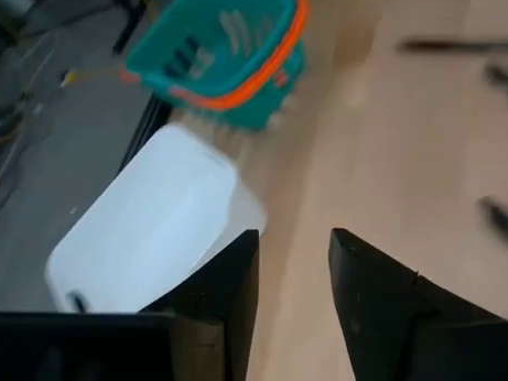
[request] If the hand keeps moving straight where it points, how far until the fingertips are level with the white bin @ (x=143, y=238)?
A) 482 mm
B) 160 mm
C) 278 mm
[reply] C) 278 mm
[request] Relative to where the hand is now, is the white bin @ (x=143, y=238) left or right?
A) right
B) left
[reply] B) left
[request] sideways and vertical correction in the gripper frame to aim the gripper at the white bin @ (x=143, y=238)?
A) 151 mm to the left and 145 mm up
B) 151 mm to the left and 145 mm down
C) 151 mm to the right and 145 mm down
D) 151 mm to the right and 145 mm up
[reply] B) 151 mm to the left and 145 mm down
